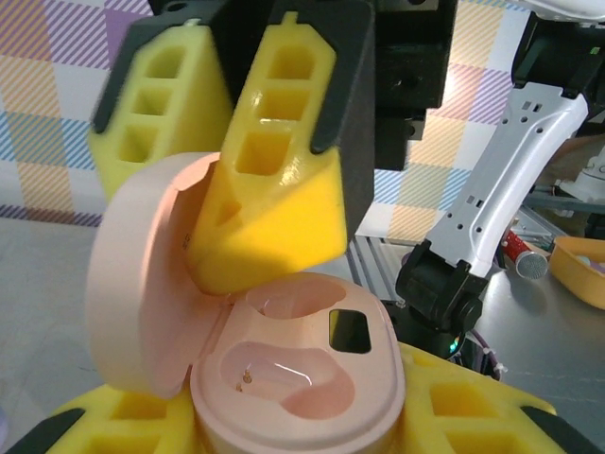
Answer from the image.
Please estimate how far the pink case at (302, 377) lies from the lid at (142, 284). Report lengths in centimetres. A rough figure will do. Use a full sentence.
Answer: As the crow flies, the pink case at (302, 377) to the lid at (142, 284) is 3 centimetres.
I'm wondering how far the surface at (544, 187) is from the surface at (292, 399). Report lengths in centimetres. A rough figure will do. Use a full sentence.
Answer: The straight-line distance between the surface at (292, 399) and the surface at (544, 187) is 137 centimetres.
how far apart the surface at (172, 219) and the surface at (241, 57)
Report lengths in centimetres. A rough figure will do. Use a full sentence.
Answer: The 3D distance between the surface at (172, 219) and the surface at (241, 57) comes to 7 centimetres.
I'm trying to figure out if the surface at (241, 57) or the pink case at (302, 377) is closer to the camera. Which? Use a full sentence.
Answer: The surface at (241, 57) and the pink case at (302, 377) differ in depth, and the closer of them is the pink case at (302, 377).
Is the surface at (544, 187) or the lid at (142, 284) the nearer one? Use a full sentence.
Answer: Of the surface at (544, 187) and the lid at (142, 284), nearest the camera position is the lid at (142, 284).
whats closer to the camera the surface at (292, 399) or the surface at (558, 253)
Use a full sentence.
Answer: Of the surface at (292, 399) and the surface at (558, 253), the lower depth value goes to the surface at (292, 399).
